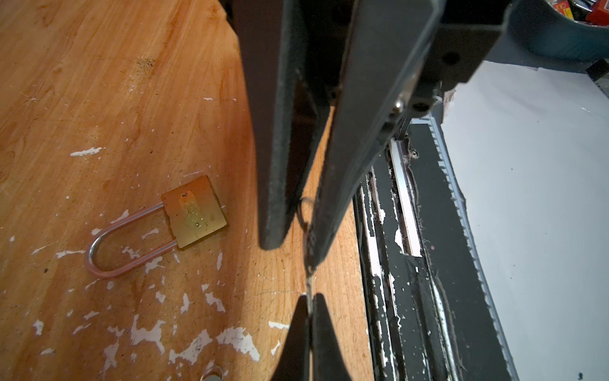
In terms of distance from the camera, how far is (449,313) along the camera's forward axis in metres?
0.208

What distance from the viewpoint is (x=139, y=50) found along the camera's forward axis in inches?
12.06

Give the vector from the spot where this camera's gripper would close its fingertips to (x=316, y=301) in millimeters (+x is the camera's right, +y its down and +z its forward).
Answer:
(3, -5, -5)

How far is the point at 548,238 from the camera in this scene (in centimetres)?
25.5

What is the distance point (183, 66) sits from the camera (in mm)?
303

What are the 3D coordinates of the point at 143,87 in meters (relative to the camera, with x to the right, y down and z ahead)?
(-0.218, -0.117, 0.280)

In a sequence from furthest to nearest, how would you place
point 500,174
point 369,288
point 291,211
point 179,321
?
point 500,174, point 369,288, point 179,321, point 291,211

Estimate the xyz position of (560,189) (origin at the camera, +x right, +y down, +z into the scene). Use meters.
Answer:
(0.341, 0.008, 0.289)

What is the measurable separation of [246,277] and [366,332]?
120 millimetres

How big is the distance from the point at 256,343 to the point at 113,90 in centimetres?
32.6

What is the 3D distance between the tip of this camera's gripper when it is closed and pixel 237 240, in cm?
13.9

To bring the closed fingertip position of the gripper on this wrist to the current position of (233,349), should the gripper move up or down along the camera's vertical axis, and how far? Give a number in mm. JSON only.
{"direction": "down", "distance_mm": 78}

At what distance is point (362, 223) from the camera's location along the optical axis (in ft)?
0.790

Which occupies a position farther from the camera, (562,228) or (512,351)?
(562,228)

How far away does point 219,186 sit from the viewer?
0.235 meters

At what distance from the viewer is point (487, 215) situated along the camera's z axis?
26.0cm

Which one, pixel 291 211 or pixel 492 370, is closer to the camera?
pixel 291 211

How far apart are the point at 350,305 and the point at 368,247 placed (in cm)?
5.7

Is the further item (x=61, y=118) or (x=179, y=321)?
(x=61, y=118)

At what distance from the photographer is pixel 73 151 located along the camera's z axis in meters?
0.232

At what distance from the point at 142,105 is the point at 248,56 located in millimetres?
284

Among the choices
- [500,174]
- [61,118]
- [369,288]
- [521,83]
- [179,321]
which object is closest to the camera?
[179,321]

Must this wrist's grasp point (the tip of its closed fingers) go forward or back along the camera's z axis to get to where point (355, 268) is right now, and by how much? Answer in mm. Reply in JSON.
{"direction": "forward", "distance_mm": 122}

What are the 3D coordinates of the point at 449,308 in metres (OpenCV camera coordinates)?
(0.137, 0.115, 0.210)

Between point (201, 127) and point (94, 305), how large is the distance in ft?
0.614

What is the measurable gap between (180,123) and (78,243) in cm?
14.7

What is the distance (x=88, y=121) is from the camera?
250 mm
